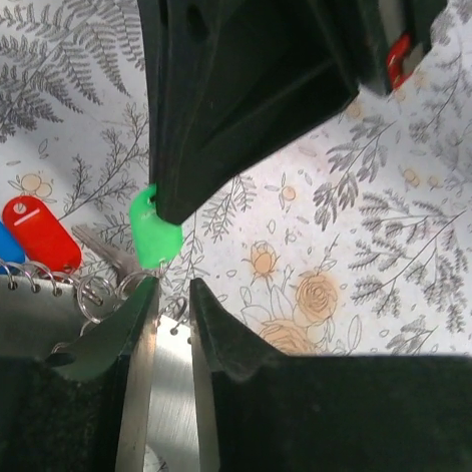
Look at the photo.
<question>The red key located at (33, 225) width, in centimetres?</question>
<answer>Roughly 2.1cm.</answer>
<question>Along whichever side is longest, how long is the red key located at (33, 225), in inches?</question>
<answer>It's about 1.9in long.</answer>
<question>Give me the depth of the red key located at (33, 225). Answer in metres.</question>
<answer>Around 0.194m.</answer>
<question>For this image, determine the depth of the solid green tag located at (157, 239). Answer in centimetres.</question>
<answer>16.3cm, roughly.</answer>
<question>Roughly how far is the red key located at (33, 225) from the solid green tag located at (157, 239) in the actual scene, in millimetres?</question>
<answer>It's about 72mm.</answer>
